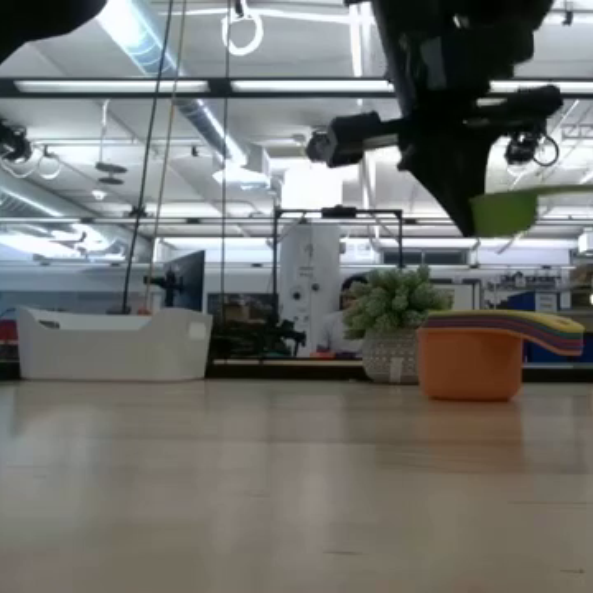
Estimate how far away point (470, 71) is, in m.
0.330
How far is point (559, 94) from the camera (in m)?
0.396
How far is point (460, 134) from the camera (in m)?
0.407
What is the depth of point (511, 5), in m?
0.405
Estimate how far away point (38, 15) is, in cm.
40.2
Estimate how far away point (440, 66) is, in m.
0.336
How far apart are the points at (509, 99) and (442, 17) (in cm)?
7.8
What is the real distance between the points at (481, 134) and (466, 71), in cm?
6.2
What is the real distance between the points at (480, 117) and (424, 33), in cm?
7.2
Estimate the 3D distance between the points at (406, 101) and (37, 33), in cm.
29.0
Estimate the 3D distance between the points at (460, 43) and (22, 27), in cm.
32.8
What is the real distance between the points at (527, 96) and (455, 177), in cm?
7.8
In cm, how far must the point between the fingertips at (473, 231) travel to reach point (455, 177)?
4.3
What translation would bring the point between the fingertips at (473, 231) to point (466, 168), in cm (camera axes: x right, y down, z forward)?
-0.5, -4.7, -0.1
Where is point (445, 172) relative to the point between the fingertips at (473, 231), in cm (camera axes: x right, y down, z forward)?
-2.3, -4.1, -1.5
